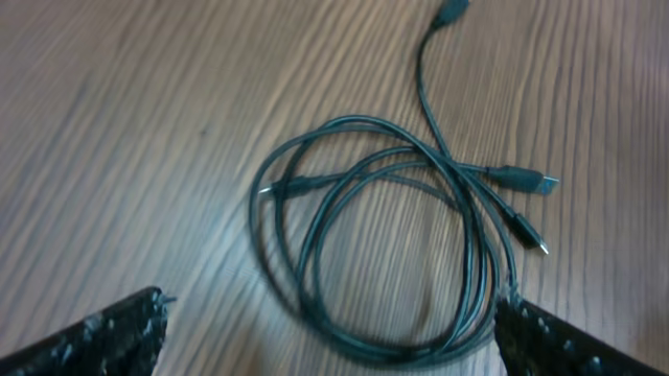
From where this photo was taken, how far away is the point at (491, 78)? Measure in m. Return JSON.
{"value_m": 0.253}
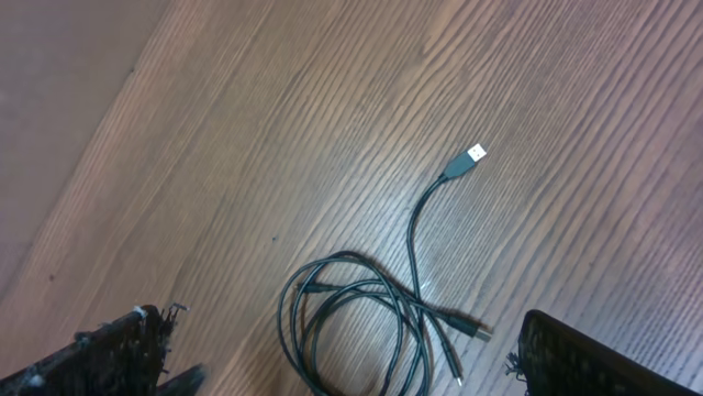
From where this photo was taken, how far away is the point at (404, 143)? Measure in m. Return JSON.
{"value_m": 0.359}
